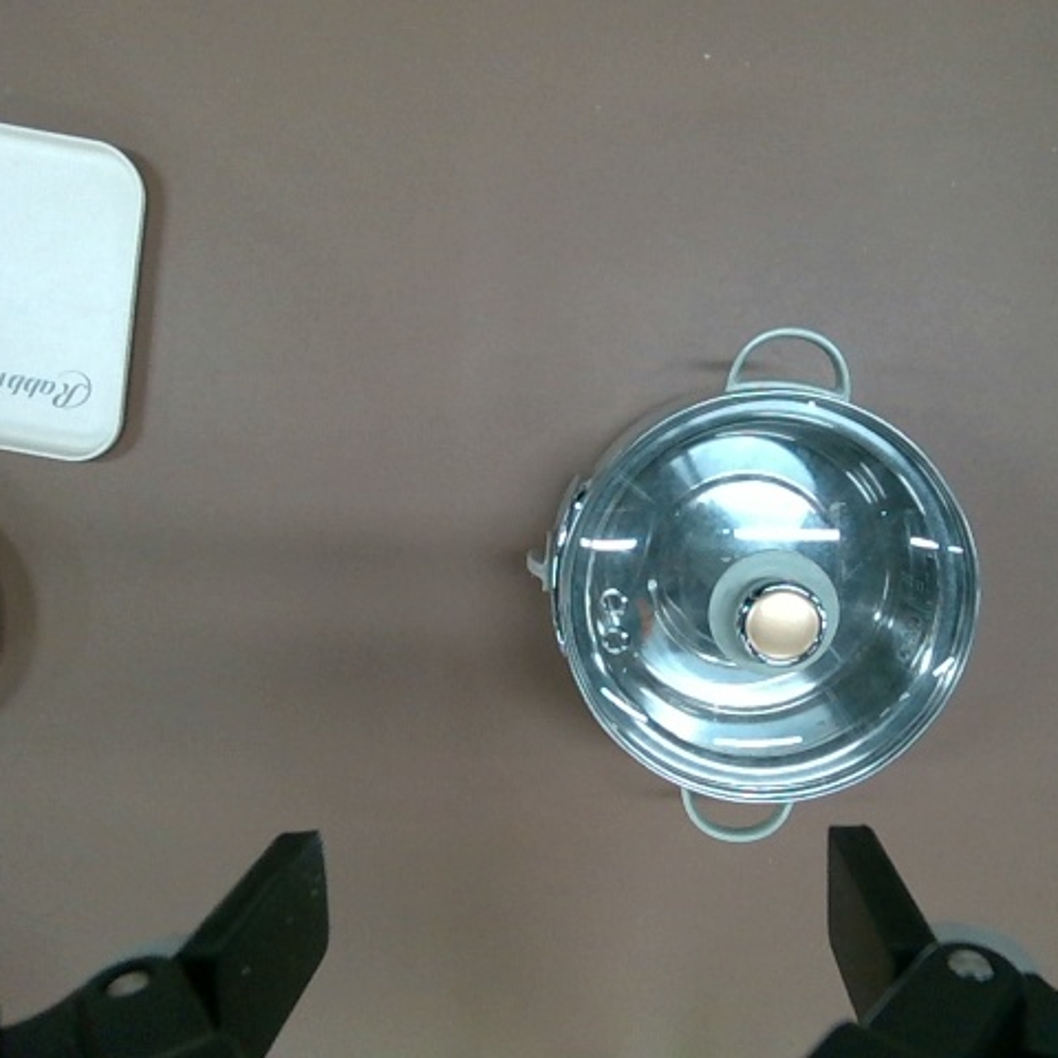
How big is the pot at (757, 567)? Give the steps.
True span ≈ 23.9 cm
Edges: (598, 718), (932, 468)
Span in the image = √((932 - 598)² + (718 - 468)²) = 417 px
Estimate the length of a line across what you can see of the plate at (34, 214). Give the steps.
True span ≈ 22.0 cm
Edges: (5, 449), (36, 131)
Span in the image = √((36 - 5)² + (449 - 131)²) = 320 px
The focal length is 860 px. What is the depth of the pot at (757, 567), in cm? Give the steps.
Distance = focal length × true span / span in the image = 860 × 23.9 / 417 = 49.3 cm
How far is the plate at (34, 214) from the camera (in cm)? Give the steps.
Distance = focal length × true span / span in the image = 860 × 22.0 / 320 = 59.1 cm
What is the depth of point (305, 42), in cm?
57.4
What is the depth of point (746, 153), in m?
0.582
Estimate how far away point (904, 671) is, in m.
0.520
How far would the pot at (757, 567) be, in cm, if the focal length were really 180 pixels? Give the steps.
Distance = focal length × true span / span in the image = 180 × 23.9 / 417 = 10.3 cm
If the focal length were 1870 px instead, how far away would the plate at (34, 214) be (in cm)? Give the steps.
Distance = focal length × true span / span in the image = 1870 × 22.0 / 320 = 128.6 cm
